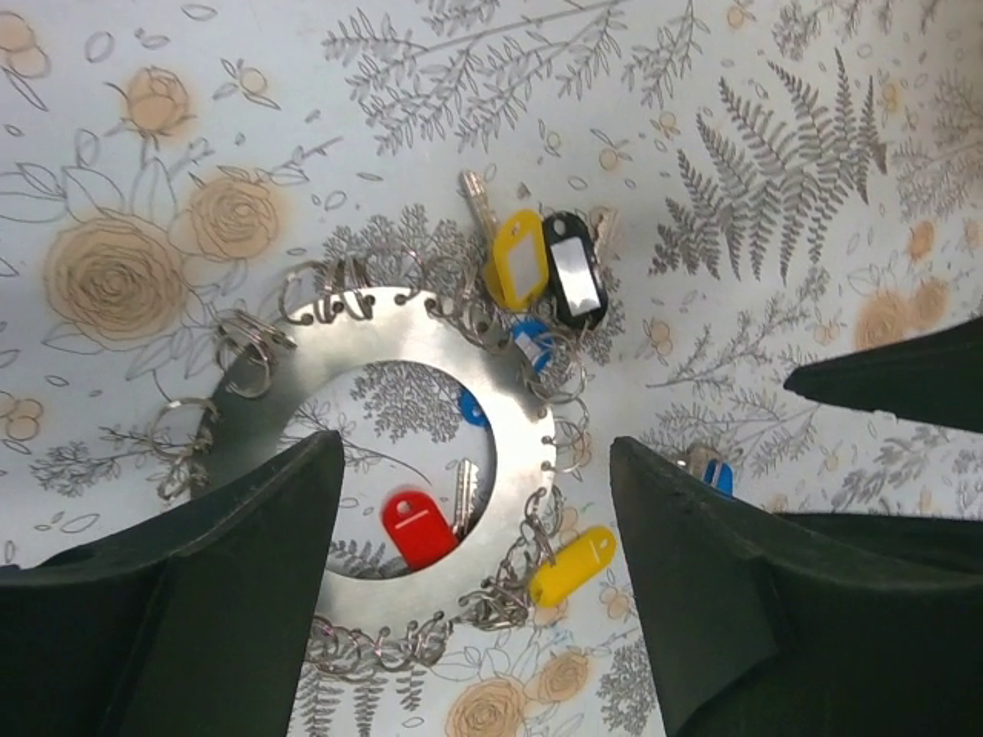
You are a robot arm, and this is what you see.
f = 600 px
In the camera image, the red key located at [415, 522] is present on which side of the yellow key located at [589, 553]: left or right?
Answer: left
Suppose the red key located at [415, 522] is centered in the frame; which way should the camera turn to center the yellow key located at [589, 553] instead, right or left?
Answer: right
